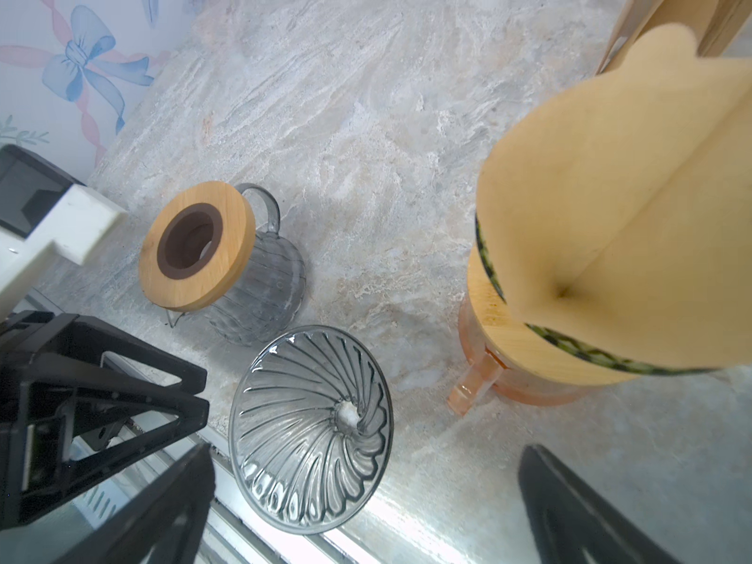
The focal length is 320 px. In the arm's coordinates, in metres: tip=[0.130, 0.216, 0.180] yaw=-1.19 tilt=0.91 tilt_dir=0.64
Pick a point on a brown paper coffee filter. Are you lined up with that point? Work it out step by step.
Brown paper coffee filter: pixel (660, 202)
Going straight down, the gripper lands at: (436, 438)
Gap right in the picture ≈ 0.111 m
Gap up in the picture ≈ 0.083 m
Picture right, in the arm's axes = (cos(yaw), sin(yaw)) = (cos(-1.19), sin(-1.19)) = (0.372, -0.928)
Picture up, in the arm's axes = (-sin(yaw), cos(yaw)) = (0.928, 0.372)
Move = gap right · picture right + gap up · picture up = 0.111 · (0.372, -0.928) + 0.083 · (0.928, 0.372) = (0.118, -0.072) m
New position = tip + move = (0.130, 0.216) + (0.118, -0.072) = (0.248, 0.144) m
Length of the move = √(0.118² + (-0.072)²) = 0.138 m
Lined up (within 0.02 m)? 0.138 ≥ 0.02, so no
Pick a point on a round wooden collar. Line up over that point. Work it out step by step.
Round wooden collar: pixel (199, 241)
Going straight down, the gripper lands at: (436, 438)
Gap right in the picture ≈ -0.158 m
Gap up in the picture ≈ 0.134 m
Picture right, in the arm's axes = (cos(yaw), sin(yaw)) = (cos(-1.19), sin(-1.19)) = (0.372, -0.928)
Picture up, in the arm's axes = (-sin(yaw), cos(yaw)) = (0.928, 0.372)
Move = gap right · picture right + gap up · picture up = -0.158 · (0.372, -0.928) + 0.134 · (0.928, 0.372) = (0.066, 0.196) m
New position = tip + move = (0.130, 0.216) + (0.066, 0.196) = (0.196, 0.412) m
Length of the move = √(0.066² + 0.196²) = 0.207 m
Lined up to begin with (within 0.02 m)? 0.207 ≥ 0.02, so no
